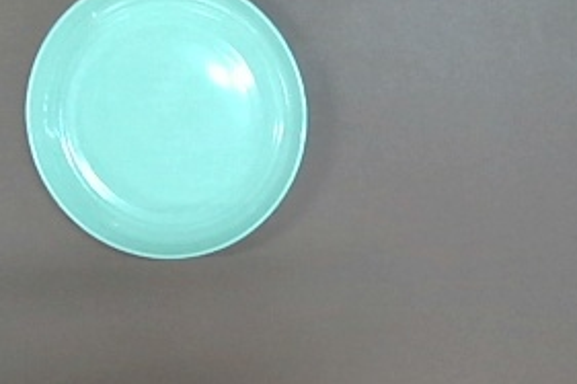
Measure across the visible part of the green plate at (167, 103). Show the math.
Real size ≈ 19.5 cm
Edge pixels: (27, 114), (304, 114)
Apparent size = 304 - 27 = 277 px
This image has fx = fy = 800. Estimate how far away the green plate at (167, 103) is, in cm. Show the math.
Depth = focal length × real size / apparent size = 800 × 19.5 / 277 = 56.3 cm
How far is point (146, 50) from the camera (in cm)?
56.9
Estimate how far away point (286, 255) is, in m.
0.60
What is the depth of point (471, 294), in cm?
60.5
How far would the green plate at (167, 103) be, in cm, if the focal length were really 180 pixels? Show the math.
Depth = focal length × real size / apparent size = 180 × 19.5 / 277 = 12.7 cm
